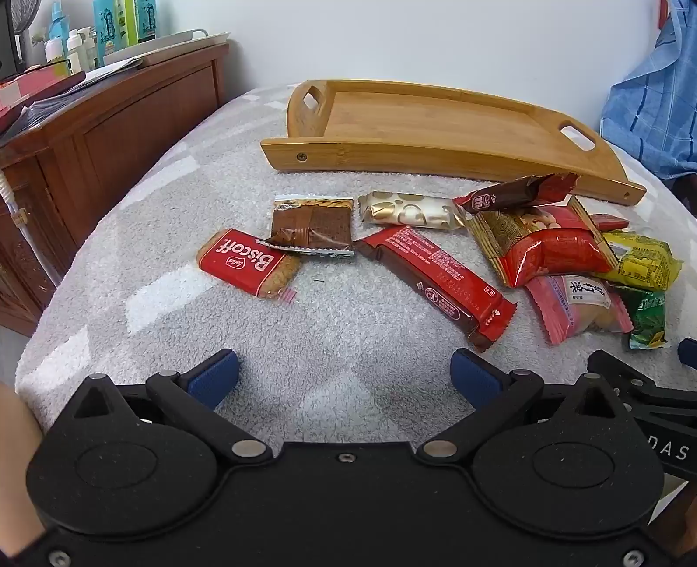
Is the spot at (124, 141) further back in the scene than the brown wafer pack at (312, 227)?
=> yes
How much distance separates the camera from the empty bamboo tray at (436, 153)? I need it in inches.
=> 8.9 in
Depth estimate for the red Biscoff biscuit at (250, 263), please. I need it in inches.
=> 7.0 in
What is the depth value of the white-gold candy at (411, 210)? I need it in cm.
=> 19.2 cm
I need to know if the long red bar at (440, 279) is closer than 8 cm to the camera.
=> no
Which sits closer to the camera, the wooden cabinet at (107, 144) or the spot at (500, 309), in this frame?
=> the spot at (500, 309)
